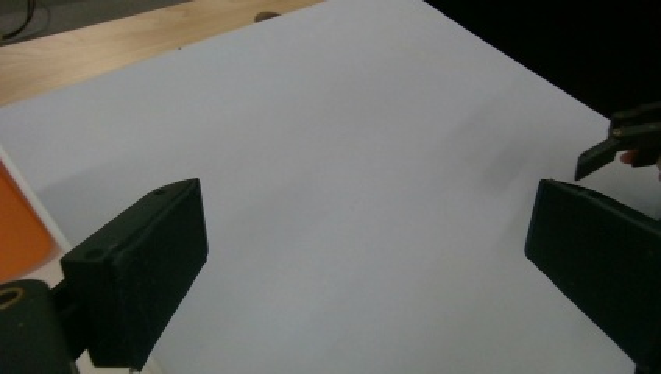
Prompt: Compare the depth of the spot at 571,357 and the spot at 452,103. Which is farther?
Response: the spot at 452,103

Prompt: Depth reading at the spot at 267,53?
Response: 383 millimetres

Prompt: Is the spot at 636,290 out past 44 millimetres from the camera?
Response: yes

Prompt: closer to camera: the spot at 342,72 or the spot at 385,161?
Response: the spot at 385,161

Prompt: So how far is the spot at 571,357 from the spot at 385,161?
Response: 219 millimetres

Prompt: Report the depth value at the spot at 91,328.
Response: 61 millimetres

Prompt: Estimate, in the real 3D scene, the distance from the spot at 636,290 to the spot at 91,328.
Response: 104 millimetres

